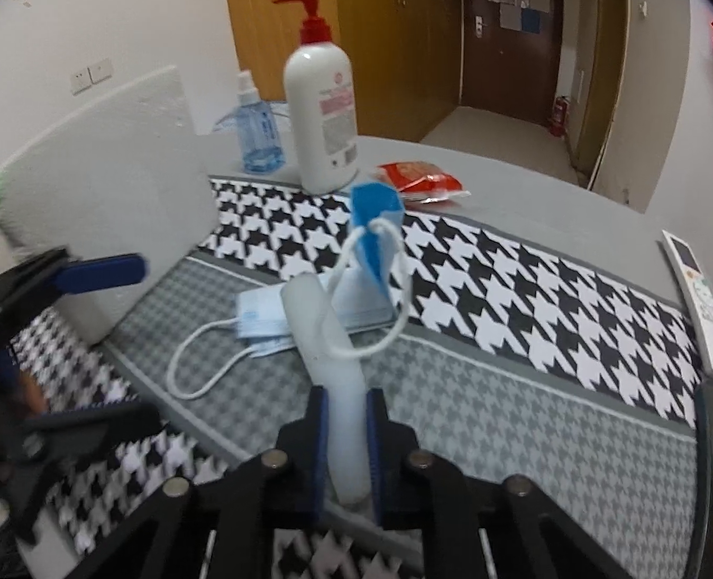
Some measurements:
Is the surface at 258,267 nearer the camera than the folded blue face mask seen at 375,228 is?
A: No B: Yes
A
please estimate depth for the surface at 613,266
A: 0.046 m B: 0.223 m C: 0.021 m D: 0.101 m
B
Work out how far the white foam strip seen at 325,339 is from the camera's viewpoint.
A: 0.093 m B: 0.063 m C: 0.136 m
C
Which is the closer of the two, the surface at 340,489 or the surface at 445,212?
A: the surface at 445,212 B: the surface at 340,489
B
Which is nearest the camera out of the surface at 535,373 and the surface at 366,91?
A: the surface at 366,91 B: the surface at 535,373
B
Work out how far the surface at 499,69 is from the camera's viewpoint.
A: 6.084 m B: 2.604 m C: 3.981 m
B
